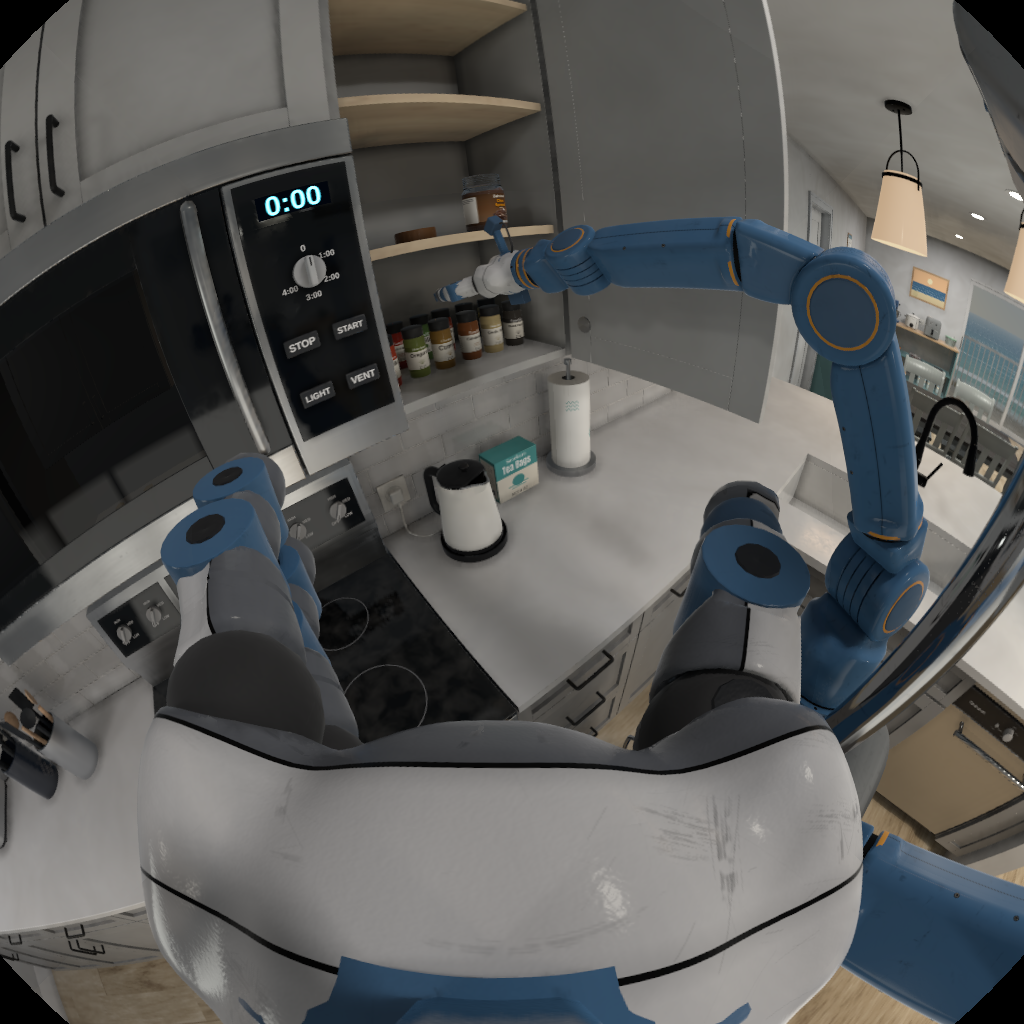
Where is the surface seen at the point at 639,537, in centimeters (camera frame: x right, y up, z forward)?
(33.4, -6.7, 103.4)

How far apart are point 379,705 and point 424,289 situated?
0.92 metres

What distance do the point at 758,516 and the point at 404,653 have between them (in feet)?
2.77

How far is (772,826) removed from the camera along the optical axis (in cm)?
2.7

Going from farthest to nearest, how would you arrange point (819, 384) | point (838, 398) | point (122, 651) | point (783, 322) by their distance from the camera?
1. point (819, 384)
2. point (783, 322)
3. point (122, 651)
4. point (838, 398)

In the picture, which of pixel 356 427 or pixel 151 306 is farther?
pixel 356 427

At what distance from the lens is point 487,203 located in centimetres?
57.6

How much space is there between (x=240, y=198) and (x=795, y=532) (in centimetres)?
136.4

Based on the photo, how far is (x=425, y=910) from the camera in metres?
0.02

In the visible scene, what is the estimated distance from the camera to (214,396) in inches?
15.08

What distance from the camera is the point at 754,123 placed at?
285 millimetres

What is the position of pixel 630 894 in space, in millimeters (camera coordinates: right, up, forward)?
(9, -29, 20)

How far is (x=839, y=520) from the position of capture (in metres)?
1.24

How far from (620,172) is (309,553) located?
71.7 centimetres

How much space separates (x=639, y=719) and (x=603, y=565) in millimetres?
941

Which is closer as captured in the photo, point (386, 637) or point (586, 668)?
point (386, 637)

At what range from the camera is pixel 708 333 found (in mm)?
541

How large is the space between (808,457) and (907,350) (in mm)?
6346

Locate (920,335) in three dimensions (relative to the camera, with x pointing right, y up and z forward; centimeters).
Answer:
(601.4, 259.8, 341.4)

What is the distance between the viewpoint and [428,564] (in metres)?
1.04

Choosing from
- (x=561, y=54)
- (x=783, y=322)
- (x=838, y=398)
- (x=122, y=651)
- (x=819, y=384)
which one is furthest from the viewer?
(x=819, y=384)

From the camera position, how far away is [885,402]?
235 mm

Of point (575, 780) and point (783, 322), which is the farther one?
point (783, 322)
